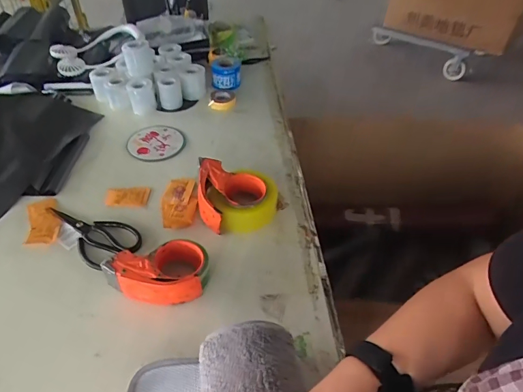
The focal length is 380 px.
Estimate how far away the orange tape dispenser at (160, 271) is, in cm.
62.0
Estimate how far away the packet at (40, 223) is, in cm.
73.9
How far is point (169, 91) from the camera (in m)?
0.989
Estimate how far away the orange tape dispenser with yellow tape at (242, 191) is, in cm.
72.8
